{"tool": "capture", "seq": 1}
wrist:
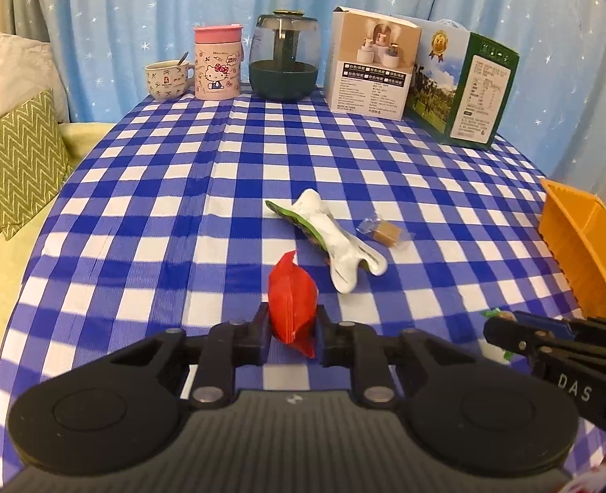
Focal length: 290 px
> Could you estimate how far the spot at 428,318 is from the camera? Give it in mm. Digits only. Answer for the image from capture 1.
208
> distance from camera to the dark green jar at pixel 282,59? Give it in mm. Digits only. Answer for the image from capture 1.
437
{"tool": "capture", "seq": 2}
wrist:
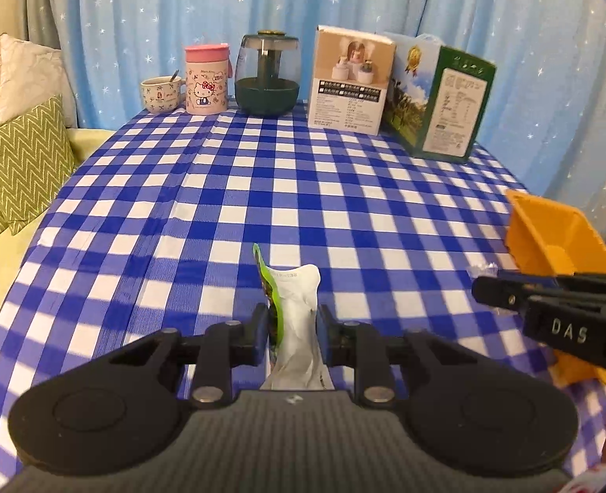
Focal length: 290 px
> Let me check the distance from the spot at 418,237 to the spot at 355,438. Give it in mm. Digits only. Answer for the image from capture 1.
247
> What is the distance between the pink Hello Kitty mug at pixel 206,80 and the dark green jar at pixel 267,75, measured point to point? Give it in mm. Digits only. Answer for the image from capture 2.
117
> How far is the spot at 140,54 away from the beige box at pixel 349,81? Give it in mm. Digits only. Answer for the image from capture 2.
742
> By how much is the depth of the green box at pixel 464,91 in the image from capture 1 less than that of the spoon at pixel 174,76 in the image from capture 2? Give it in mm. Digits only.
95
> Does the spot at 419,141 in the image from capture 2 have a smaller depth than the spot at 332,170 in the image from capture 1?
No
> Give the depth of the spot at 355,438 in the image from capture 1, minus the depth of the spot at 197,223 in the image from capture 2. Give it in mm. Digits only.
-241
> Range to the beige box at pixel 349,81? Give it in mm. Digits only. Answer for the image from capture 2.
440
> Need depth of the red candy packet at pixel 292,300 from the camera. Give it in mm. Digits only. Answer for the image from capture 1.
129
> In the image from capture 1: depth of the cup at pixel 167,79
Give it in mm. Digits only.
421
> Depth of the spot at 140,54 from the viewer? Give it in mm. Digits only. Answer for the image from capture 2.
690
